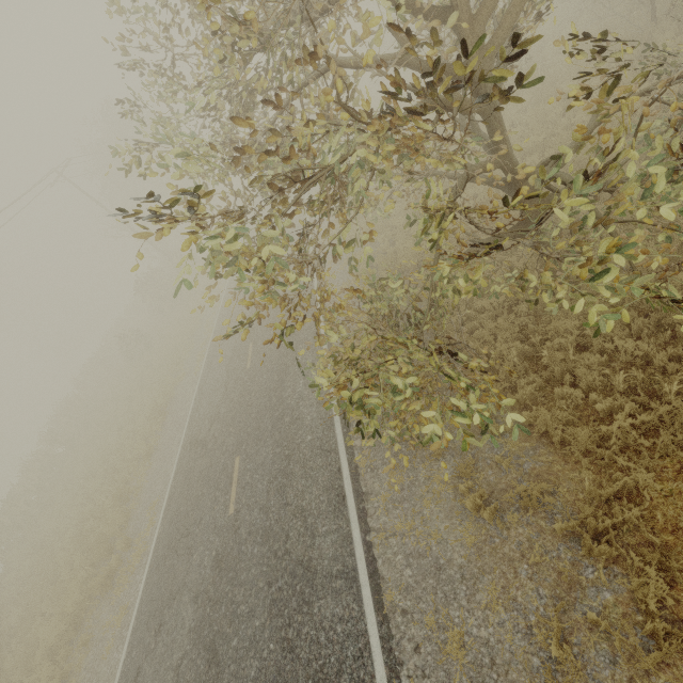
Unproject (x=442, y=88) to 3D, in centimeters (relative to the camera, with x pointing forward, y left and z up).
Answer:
(301, -89, 223)

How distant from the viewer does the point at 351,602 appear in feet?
19.8

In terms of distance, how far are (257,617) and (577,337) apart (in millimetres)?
8360

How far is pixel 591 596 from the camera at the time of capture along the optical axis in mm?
4480

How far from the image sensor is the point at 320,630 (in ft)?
19.8

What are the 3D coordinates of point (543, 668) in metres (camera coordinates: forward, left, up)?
(4.34, -2.57, -4.15)

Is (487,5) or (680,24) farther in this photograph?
(680,24)

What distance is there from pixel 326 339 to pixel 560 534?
450 cm

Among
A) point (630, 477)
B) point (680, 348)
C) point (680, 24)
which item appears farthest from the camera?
point (680, 24)

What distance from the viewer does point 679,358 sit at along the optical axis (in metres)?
5.49

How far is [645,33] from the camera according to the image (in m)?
11.1

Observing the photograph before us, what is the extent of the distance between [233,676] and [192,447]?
754cm

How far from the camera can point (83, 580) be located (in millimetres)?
11711

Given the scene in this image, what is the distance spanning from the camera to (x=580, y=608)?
4.46m

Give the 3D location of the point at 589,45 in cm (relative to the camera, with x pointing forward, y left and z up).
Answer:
(1296, -942, 1124)

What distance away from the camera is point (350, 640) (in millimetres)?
5672

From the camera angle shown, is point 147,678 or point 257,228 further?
point 147,678

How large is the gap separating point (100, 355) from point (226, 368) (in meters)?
23.2

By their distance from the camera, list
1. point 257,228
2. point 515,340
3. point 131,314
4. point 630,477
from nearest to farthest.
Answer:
1. point 257,228
2. point 630,477
3. point 515,340
4. point 131,314

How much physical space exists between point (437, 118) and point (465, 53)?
2237 mm

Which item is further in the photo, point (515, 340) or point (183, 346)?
point (183, 346)
